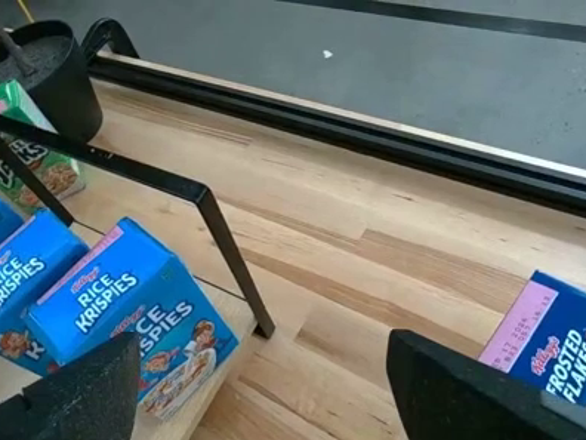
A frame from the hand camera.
The left/right displacement of the green cereal box near (x=5, y=101) relative to the tool tip is twenty centimetres left.
Measured along the approach axis, the fingertips are short of the green cereal box near (x=5, y=101) by thirty-four centimetres.
In the gripper's frame, the green cereal box near (x=5, y=101) sits relative to its pointing line, up or down, at four centimetres up.
With respect to the gripper tips, the lateral displacement of the blue cardboard cereal box near (x=558, y=340) is thirteen centimetres right.
